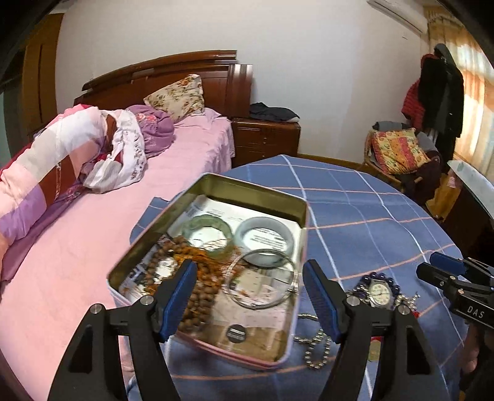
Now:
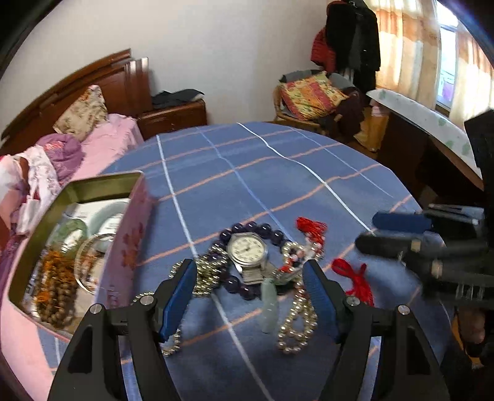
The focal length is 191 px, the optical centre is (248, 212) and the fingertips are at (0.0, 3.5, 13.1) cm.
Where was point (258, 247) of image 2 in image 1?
[387, 294]
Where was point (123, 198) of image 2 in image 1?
[269, 214]
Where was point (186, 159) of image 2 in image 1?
[321, 194]
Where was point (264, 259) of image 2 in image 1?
[390, 304]
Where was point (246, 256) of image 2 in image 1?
[379, 299]
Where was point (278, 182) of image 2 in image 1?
[394, 243]
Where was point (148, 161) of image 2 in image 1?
[286, 182]
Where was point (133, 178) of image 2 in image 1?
[285, 200]
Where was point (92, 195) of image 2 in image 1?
[225, 195]
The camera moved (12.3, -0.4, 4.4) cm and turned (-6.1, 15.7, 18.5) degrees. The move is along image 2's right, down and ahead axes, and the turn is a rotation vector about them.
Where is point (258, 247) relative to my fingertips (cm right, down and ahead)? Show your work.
Match in image 1: (387, 294)
Lens distortion: too large to triangulate
Depth ≈ 16.9 cm
Right of the camera = (x - centre x) × depth / focal length = (258 - 248) × 16.9 / 191 = 0.9 cm
Down from the camera = (y - centre y) × depth / focal length = (247 - 212) × 16.9 / 191 = 3.1 cm
Offset = (right, down, depth) - fingertips = (0.9, 3.1, 16.9) - (0.0, 3.5, 13.1) = (0.9, -0.4, 3.8) cm
If I closed now, would that point be between the fingertips? no
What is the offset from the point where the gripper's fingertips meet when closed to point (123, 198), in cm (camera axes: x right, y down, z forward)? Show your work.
Match in image 1: (269, 214)
Lens distortion: too large to triangulate
Depth ≈ 22.1 cm
Right of the camera ≈ -17.4 cm
Down from the camera ≈ -2.0 cm
Offset = (right, down, depth) - fingertips = (-17.4, -2.0, 22.1) - (0.0, 3.5, 13.1) = (-17.4, -5.5, 9.0) cm
If I closed now, would that point be between the fingertips? no
